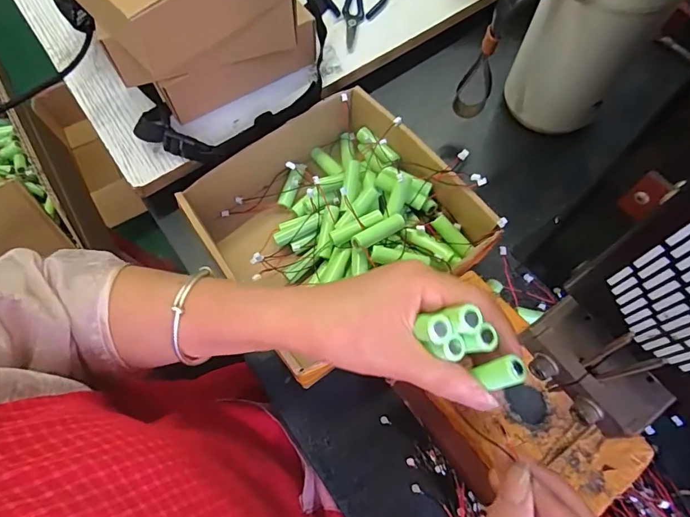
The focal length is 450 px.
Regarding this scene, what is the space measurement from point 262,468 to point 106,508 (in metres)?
0.18

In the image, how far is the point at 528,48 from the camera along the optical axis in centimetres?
43.3

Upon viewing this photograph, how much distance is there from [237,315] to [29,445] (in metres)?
0.11

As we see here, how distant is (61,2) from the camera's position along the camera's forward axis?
16.87 inches

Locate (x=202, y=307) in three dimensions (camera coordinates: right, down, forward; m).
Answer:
(-0.086, 0.029, 0.263)

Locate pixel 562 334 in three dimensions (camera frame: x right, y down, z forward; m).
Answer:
(0.094, 0.033, 0.198)

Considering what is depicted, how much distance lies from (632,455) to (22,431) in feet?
1.06

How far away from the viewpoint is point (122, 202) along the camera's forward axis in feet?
3.91

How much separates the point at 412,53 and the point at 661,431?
441 millimetres

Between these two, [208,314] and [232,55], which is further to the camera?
[232,55]

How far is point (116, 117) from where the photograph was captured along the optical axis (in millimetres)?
446

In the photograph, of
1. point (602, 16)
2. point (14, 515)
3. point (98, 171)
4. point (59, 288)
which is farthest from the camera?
point (98, 171)

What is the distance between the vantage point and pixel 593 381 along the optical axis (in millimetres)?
189

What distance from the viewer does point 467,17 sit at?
0.53m

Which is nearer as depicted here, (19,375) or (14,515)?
(14,515)

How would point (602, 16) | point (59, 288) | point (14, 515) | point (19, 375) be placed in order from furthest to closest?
point (602, 16)
point (59, 288)
point (19, 375)
point (14, 515)

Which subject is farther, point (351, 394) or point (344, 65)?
point (344, 65)

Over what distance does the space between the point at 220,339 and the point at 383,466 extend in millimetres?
181

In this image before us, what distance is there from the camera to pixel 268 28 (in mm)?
378

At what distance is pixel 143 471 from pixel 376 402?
0.20m

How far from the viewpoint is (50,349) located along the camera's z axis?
10.17 inches

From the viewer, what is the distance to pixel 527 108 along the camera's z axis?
468mm

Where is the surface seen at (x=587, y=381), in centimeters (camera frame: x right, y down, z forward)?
(10.0, 5.1, 19.0)
